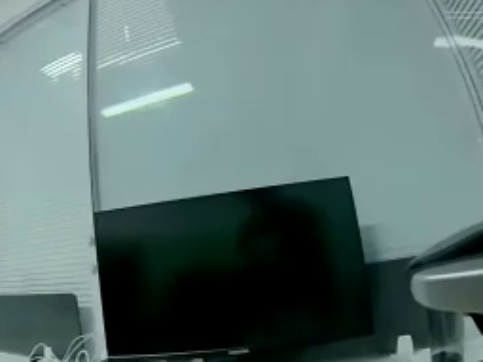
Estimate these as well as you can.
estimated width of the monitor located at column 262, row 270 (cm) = 35.1
